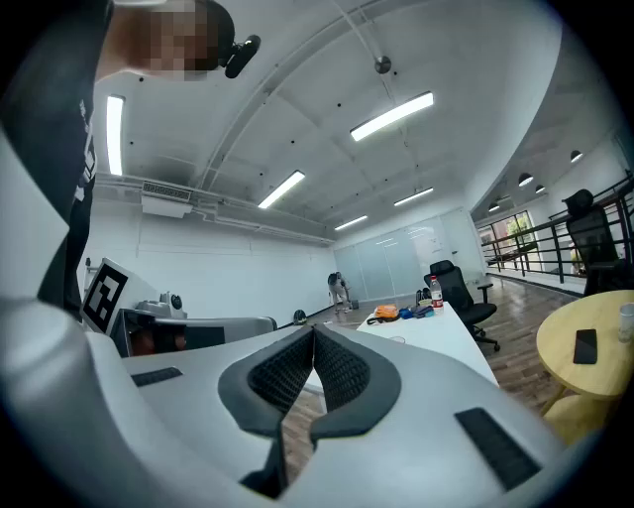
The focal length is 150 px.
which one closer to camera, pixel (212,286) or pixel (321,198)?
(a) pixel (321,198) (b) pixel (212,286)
b
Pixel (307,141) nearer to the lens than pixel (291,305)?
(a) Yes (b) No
a
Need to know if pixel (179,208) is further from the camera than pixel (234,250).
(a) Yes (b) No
b
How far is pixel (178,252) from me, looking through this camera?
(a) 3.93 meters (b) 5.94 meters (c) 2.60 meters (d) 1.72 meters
c
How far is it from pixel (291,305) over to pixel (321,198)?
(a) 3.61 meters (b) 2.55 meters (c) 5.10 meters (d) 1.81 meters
a
